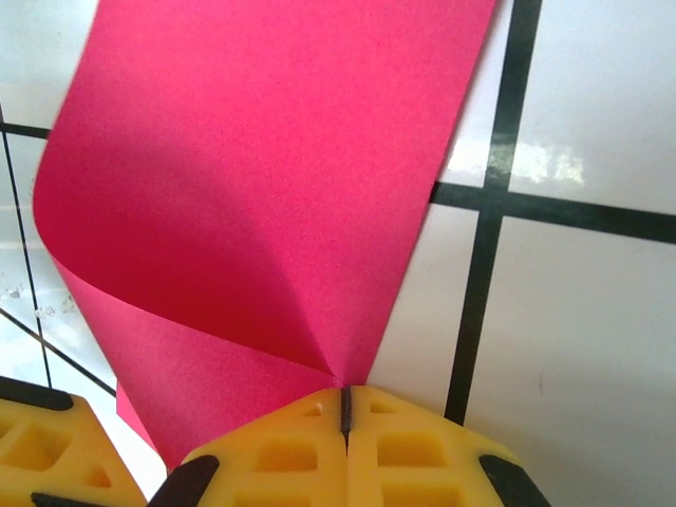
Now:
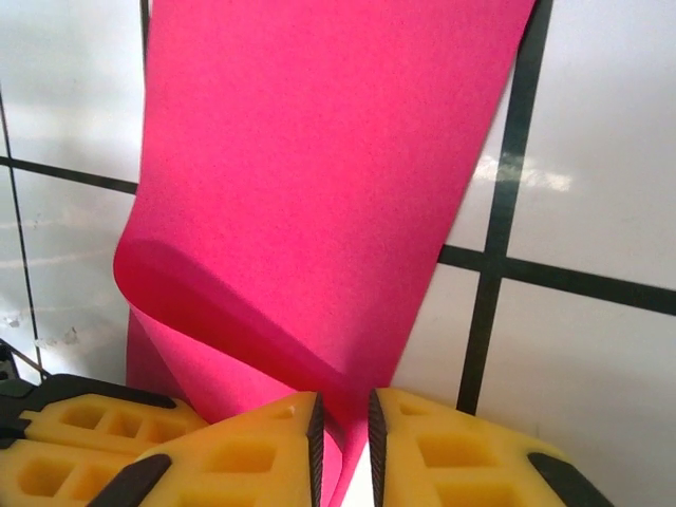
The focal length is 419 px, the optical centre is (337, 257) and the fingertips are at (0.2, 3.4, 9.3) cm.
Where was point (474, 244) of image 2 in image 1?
[472, 178]
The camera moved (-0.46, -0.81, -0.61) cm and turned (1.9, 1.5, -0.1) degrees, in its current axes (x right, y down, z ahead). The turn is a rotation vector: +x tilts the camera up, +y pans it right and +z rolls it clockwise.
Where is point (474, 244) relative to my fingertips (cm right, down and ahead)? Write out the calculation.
Match in image 1: (472, 178)
Lens distortion: small
With the camera's turn undone = (472, 178) rotated by (-1.9, -1.5, 0.1) degrees = (459, 193)
Disparity in y = 193 − 244 = -51 px
Pixels from centre = 193 − 257 = -64 px
Depth = (focal length × move down − pixels from centre × move ahead) / disparity = (419 × (-0.81) − (-64) × (-0.61)) / (-51) = (-339.39 − 39.04) / (-51) = -378.43 / (-51) = 7.4 cm
Right of the camera = (x − centre x) × depth / focal length = (474 − 337) × 7.4 / 419 = 2.4 cm
Down from the camera = (y − centre y) × depth / focal length = (244 − 257) × 7.4 / 419 = -0.2 cm
Offset = (right, down, depth) − fingertips = (2.4, -0.2, 7.4) − (0.2, 3.4, 9.3) = (2.2, -3.6, -1.9) cm
Between the fingers? no
